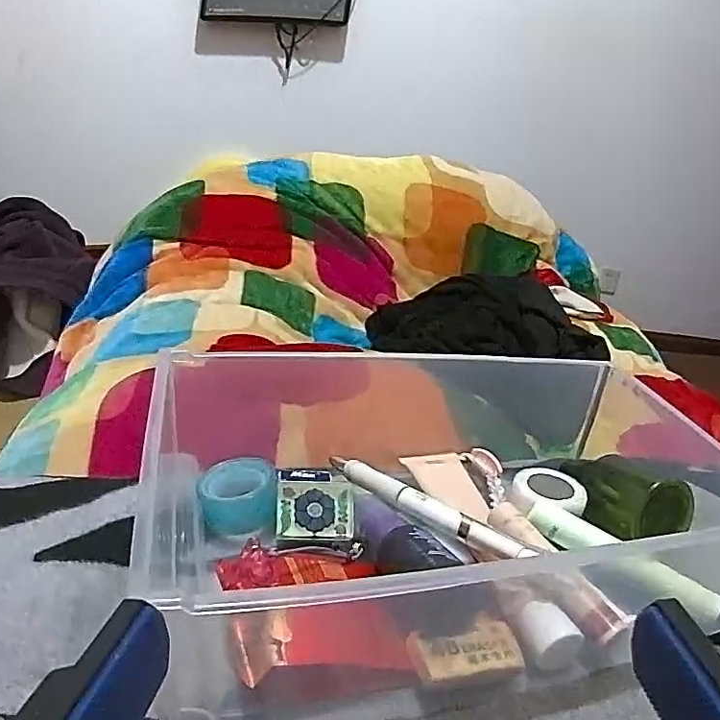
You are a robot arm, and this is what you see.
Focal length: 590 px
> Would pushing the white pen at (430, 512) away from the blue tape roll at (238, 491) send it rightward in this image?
Yes
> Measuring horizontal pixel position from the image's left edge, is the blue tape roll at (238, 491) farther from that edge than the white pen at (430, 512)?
No
